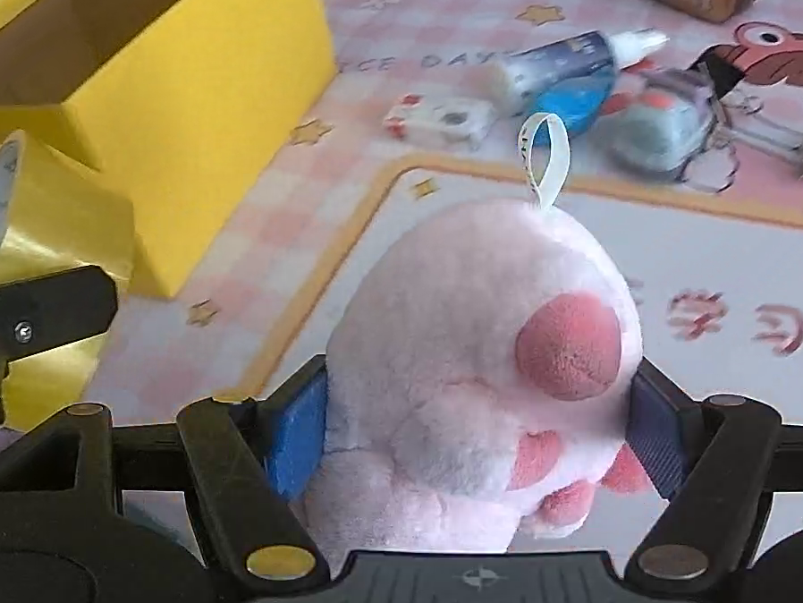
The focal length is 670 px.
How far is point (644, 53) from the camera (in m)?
0.402
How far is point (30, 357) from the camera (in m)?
0.139
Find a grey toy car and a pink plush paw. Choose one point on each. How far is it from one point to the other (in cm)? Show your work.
Grey toy car: at (667, 131), depth ~ 31.4 cm
Pink plush paw: at (482, 358), depth ~ 11.0 cm
Offset in the image plane ~ 11.2 cm
Depth offset = 31.4 - 11.0 = 20.4 cm
Total distance = sqrt(offset in the image plane**2 + depth offset**2) = sqrt(11.2**2 + 20.4**2) = 23.3 cm
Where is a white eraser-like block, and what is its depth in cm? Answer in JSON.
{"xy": [438, 122], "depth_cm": 36.9}
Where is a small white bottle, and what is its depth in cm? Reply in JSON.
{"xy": [562, 57], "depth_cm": 37.6}
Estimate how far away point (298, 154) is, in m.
0.384
